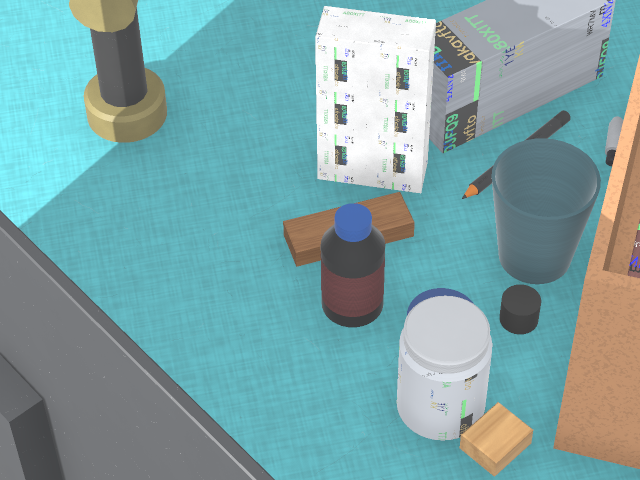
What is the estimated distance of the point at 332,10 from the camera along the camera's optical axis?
1.375 m

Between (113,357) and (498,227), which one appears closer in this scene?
(113,357)

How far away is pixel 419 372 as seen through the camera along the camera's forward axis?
1.247m

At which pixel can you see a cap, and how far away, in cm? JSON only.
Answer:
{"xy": [520, 309], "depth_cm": 136.2}

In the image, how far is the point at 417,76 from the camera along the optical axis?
1.367 m

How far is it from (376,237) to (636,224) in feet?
0.867

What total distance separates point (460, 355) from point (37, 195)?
1.505 ft

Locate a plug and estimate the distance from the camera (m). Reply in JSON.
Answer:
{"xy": [613, 139], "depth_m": 1.501}

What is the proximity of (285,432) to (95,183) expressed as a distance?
1.060 feet

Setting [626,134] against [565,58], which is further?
[565,58]

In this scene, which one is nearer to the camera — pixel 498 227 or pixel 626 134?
pixel 626 134

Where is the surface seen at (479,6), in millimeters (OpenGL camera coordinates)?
(146, 213, -1491)

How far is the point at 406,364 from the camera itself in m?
1.256

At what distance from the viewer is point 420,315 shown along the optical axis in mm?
1258

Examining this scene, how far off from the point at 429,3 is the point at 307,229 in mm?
336

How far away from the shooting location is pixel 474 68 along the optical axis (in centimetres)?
144.7

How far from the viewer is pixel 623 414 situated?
49.01 inches

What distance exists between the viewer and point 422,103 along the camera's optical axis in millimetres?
1391

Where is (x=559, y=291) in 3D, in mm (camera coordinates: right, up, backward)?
(206, -44, -1408)
